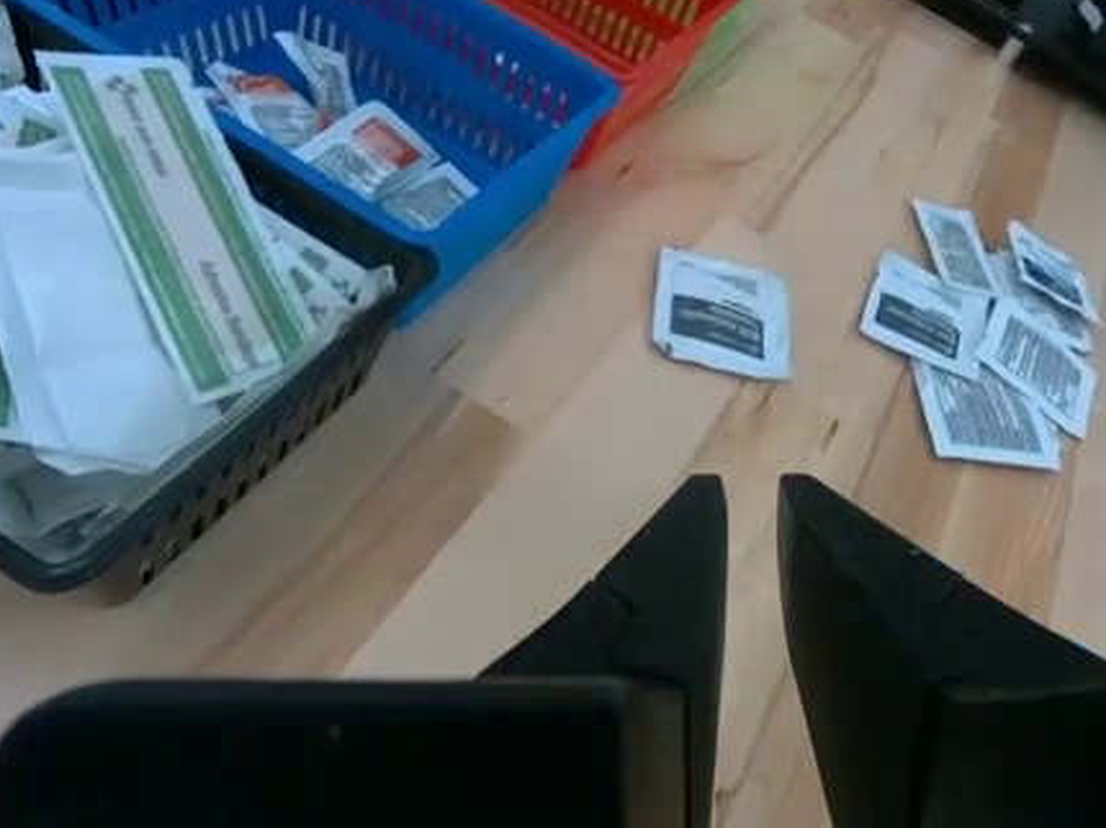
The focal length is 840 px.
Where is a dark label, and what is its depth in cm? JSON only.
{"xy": [711, 322], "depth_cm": 31.0}
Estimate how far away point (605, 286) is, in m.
0.306
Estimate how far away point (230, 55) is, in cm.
30.6
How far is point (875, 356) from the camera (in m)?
0.330
